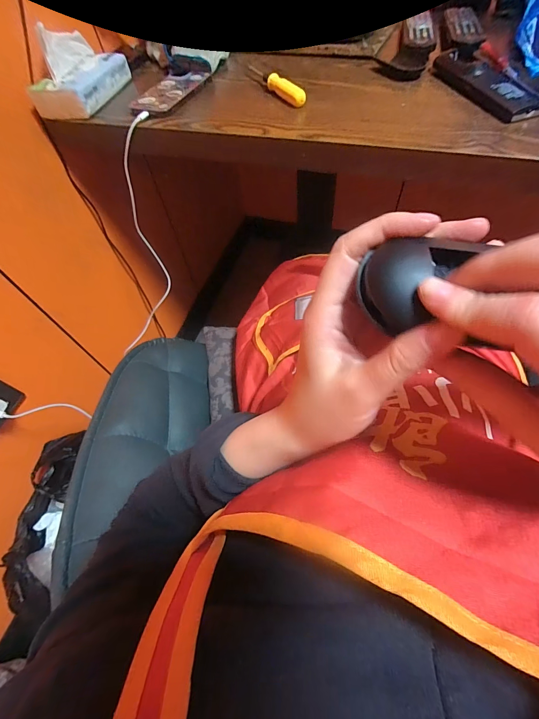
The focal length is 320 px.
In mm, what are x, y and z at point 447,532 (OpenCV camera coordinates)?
(79, 77, 140)

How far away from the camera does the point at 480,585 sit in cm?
12.1

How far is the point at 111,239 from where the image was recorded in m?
0.674

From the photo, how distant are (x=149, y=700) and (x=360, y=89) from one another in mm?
640

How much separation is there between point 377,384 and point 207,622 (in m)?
0.123

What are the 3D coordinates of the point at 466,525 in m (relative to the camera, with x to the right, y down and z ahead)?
(0.090, 0.075, 0.143)

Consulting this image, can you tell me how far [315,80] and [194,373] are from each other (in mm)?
487

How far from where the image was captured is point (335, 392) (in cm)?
15.4

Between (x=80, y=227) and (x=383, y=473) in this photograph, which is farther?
(x=80, y=227)

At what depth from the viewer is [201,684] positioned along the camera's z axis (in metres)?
0.117

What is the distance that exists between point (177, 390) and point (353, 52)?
606 millimetres

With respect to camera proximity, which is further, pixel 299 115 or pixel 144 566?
pixel 299 115

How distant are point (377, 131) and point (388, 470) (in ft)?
1.376

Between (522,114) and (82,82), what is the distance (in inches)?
22.87

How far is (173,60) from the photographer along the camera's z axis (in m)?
0.498

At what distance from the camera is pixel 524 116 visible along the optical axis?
38.1 cm

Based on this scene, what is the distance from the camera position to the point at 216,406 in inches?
18.93

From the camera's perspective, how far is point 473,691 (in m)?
0.109

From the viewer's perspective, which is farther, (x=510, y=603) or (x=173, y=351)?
(x=173, y=351)

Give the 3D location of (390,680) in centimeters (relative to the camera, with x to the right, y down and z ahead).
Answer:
(4.3, 11.3, 11.1)

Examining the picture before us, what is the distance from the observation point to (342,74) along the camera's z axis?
0.482 metres

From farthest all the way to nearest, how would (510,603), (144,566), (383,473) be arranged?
(144,566)
(383,473)
(510,603)

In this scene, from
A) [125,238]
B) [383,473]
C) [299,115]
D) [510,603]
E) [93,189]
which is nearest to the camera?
[510,603]
